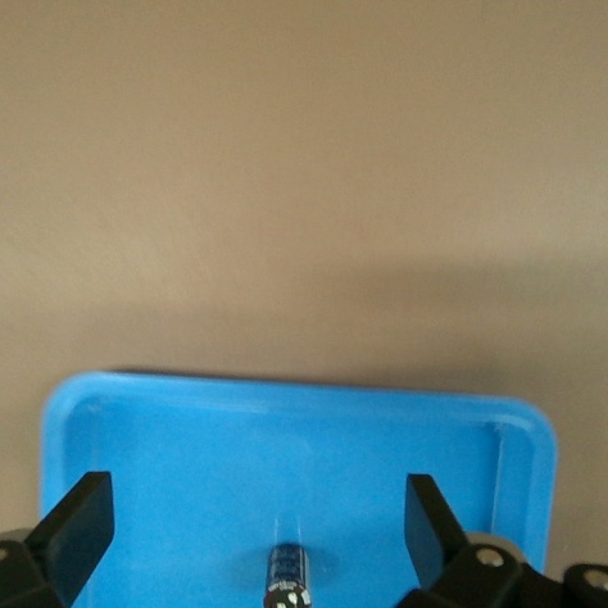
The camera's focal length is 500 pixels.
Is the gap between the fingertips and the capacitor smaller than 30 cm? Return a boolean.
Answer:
true
